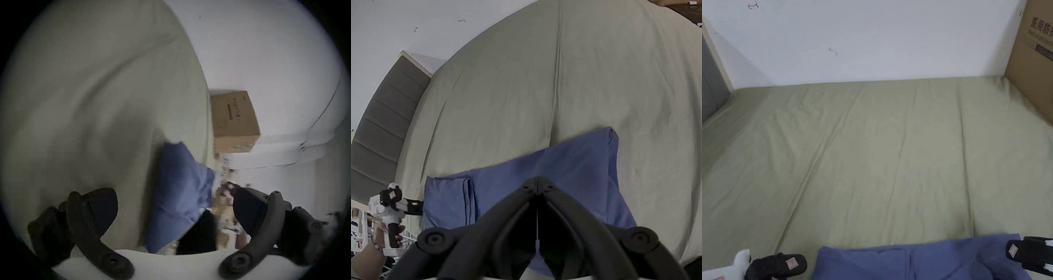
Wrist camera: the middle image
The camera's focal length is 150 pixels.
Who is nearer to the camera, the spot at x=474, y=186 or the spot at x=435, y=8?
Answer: the spot at x=474, y=186
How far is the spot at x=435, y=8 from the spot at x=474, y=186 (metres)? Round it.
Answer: 1.12 metres
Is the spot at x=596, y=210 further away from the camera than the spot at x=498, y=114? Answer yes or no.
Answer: no
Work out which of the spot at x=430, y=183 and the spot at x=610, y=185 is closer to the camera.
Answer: the spot at x=610, y=185
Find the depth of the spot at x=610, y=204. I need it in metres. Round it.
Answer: 0.16 metres
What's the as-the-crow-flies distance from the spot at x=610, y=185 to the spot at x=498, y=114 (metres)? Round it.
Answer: 0.28 metres
